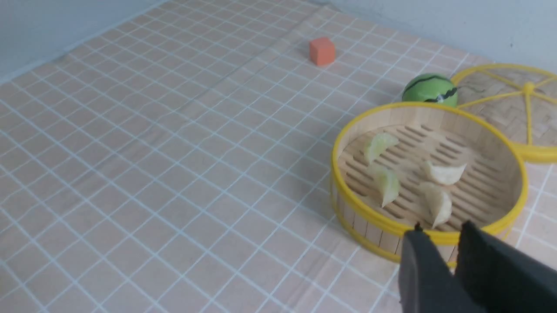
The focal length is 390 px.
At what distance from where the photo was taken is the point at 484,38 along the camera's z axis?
0.717m

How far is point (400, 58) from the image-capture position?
0.732 m

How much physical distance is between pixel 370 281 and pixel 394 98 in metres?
0.333

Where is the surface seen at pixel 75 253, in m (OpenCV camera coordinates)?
(-0.260, 0.110, 0.488)

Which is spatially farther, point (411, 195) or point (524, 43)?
point (524, 43)

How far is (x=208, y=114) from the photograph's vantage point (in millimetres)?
658

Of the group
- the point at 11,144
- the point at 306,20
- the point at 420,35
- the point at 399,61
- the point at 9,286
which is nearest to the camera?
the point at 9,286

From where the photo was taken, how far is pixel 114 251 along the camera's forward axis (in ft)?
1.601

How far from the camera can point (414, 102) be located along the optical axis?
549mm

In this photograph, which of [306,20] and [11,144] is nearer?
[11,144]

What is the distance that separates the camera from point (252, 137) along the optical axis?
0.612 m

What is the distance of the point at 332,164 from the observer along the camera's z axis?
47.4cm

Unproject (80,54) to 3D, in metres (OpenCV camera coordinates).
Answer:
(-0.427, -0.227, 0.821)

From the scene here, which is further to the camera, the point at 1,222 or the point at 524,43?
the point at 524,43

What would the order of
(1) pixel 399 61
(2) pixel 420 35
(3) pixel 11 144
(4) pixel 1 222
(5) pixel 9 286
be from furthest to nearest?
(2) pixel 420 35 > (1) pixel 399 61 > (3) pixel 11 144 > (4) pixel 1 222 > (5) pixel 9 286

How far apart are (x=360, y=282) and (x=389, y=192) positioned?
109 millimetres

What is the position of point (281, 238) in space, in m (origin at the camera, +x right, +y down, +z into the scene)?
(-0.006, 0.091, 0.484)

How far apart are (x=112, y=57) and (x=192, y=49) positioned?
164mm

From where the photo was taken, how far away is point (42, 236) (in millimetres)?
508

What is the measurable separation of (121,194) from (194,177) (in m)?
0.102

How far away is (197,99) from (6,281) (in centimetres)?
37.8

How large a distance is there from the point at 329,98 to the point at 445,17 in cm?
28.5

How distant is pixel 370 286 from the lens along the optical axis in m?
0.434
